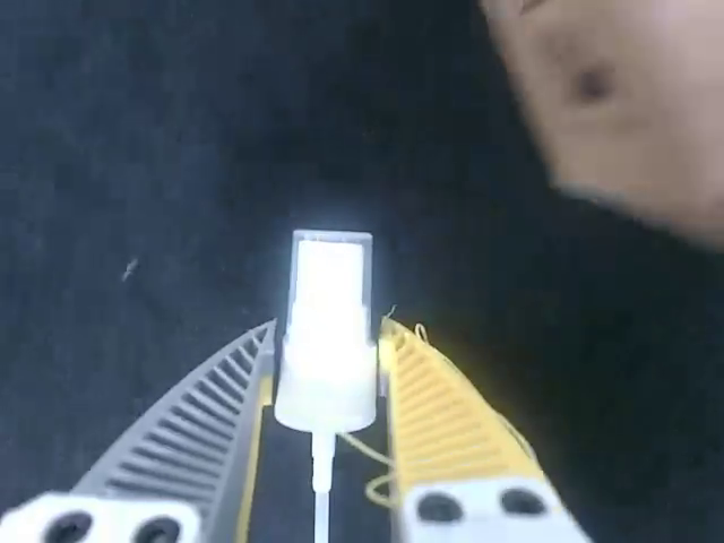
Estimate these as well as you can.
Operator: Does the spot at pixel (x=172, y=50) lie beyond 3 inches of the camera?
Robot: Yes
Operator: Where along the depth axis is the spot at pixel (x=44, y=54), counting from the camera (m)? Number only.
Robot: 0.11
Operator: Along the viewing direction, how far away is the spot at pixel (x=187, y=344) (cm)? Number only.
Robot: 13
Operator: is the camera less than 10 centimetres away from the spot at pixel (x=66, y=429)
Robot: No
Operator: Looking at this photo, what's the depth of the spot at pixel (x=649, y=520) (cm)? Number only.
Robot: 15
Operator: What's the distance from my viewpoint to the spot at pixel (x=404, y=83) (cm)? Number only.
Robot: 11
